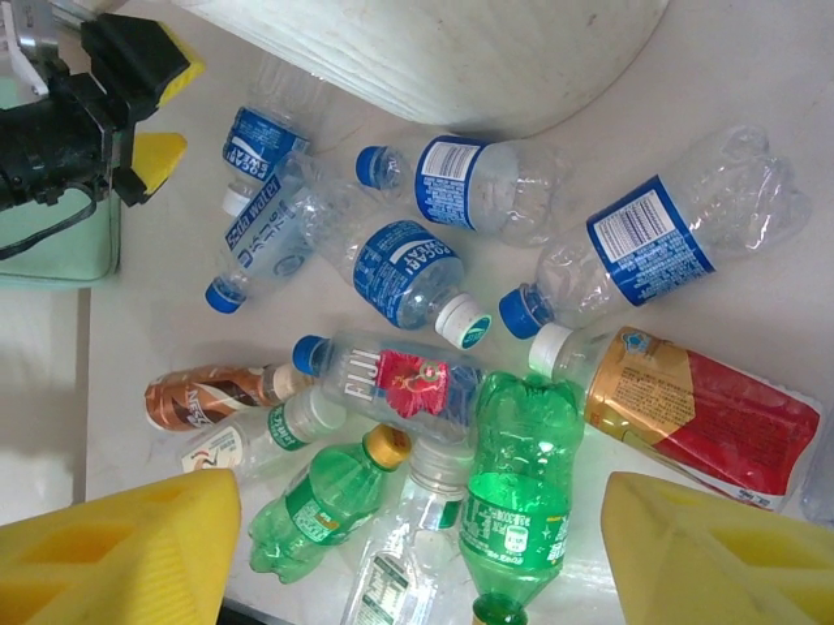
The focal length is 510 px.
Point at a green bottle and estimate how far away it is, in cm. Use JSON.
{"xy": [514, 530], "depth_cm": 27.3}
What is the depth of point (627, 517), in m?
0.09
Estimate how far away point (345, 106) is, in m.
0.44
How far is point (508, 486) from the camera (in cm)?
27.9
